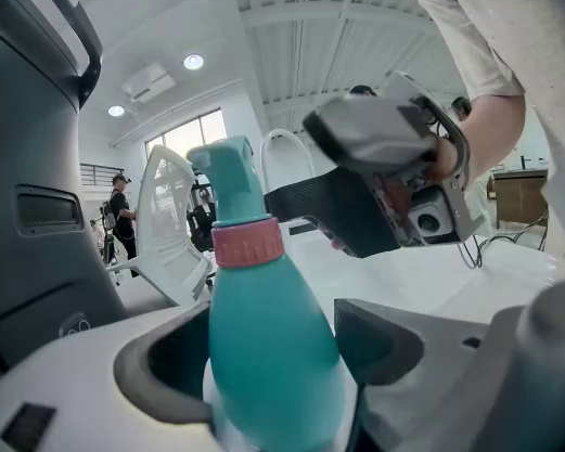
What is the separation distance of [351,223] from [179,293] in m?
0.490

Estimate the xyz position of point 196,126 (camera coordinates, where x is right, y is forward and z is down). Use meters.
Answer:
(-2.734, 4.388, -3.250)

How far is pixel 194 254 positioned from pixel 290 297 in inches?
30.97

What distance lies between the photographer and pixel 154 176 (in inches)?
15.46

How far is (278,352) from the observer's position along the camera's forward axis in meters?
0.065

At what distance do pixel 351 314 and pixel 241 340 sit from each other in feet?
0.201

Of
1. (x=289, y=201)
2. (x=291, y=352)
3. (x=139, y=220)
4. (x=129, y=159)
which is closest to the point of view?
(x=291, y=352)

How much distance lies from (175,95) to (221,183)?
5.864 m

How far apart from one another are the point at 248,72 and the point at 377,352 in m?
2.492

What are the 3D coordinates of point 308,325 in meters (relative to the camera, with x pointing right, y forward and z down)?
(0.013, 0.075, 0.050)

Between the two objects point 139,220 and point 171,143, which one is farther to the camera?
point 171,143

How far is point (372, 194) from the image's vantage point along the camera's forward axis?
119mm

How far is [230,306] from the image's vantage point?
0.071m

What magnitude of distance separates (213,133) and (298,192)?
5.597 metres

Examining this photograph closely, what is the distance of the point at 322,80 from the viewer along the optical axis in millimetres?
2265

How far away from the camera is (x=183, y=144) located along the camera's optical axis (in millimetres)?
4454

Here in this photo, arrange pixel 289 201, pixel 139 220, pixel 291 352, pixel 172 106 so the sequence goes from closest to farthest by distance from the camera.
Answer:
pixel 291 352
pixel 289 201
pixel 139 220
pixel 172 106

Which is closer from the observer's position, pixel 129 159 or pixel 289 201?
pixel 289 201

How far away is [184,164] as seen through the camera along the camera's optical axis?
0.568 m

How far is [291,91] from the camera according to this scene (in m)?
2.453

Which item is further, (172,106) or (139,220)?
(172,106)

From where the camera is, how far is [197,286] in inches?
19.50

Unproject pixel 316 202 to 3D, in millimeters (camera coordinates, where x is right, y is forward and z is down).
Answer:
(25, 119, -18)
